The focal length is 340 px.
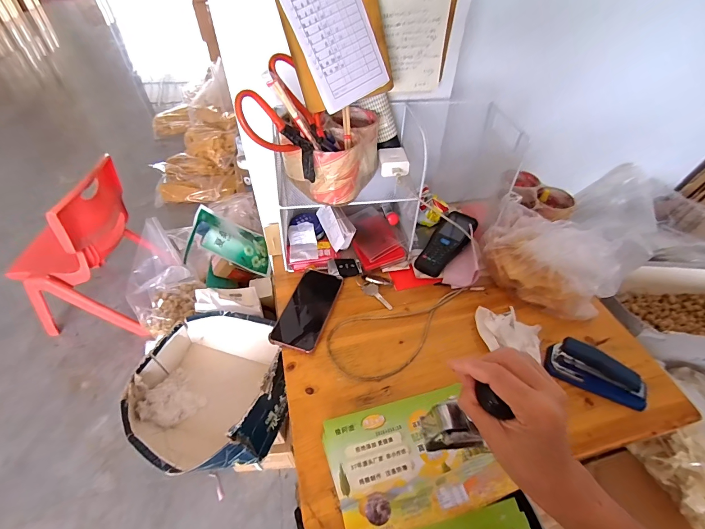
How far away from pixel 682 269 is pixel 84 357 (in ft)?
5.451

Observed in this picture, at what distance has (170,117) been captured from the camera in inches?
75.82

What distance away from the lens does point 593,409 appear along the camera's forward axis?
0.481 m

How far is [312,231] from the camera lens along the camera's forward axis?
0.674 meters

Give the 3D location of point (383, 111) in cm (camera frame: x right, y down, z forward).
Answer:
(5.2, -26.0, 57.9)

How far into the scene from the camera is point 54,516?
789 millimetres

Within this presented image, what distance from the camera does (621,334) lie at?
21.86 inches

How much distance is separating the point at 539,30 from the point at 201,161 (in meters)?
1.606

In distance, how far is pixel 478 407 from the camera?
282 millimetres

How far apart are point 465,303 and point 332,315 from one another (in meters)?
0.238

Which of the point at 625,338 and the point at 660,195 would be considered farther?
the point at 660,195

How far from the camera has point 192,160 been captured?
5.031ft

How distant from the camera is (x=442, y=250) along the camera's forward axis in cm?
63.8

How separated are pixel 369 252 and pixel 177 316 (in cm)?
65.6

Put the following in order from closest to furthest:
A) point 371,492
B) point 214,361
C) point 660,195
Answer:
point 371,492, point 214,361, point 660,195

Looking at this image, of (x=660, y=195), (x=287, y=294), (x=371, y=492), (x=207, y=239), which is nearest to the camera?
(x=371, y=492)

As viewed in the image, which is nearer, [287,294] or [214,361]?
[287,294]

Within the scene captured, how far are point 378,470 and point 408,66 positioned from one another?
60.3cm

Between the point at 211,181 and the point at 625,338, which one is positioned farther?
the point at 211,181

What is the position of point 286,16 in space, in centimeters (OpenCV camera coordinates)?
(-8.4, -31.5, 43.3)

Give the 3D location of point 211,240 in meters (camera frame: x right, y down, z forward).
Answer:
(-0.379, -0.063, 0.912)

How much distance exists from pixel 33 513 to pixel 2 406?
35.7 cm

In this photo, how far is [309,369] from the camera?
519 millimetres
